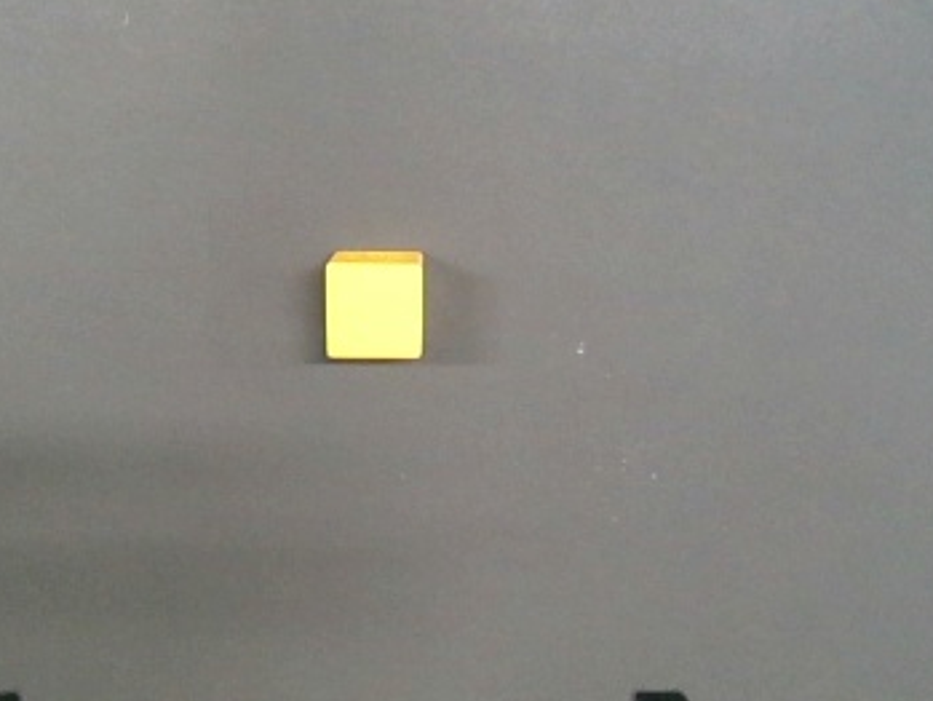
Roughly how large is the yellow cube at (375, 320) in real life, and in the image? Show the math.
Physical size ≈ 5.6 cm
Edges: (375, 252), (375, 359)
Size in the image = 359 - 252 = 107 px
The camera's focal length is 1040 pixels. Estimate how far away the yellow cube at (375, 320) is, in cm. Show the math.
Depth = focal length * physical size / size in the image = 1040 * 5.6 / 107 = 54.4 cm
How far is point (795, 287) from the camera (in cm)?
57.2
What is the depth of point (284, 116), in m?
0.564
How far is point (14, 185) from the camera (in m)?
0.580
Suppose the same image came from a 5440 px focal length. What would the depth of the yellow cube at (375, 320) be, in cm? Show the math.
Depth = focal length * physical size / size in the image = 5440 * 5.6 / 107 = 284.7 cm
